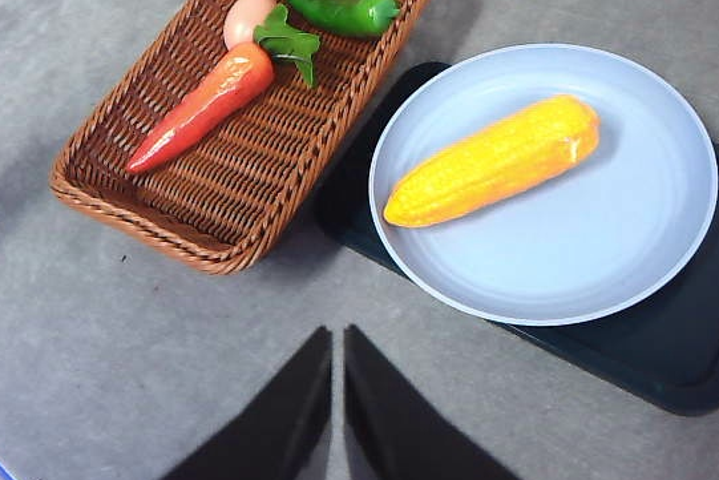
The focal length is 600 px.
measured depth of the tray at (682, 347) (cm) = 31.7
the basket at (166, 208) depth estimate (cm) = 45.5
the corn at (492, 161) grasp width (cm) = 4.3
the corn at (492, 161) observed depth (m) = 0.354
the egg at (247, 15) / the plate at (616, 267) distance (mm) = 328
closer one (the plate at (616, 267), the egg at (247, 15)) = plate
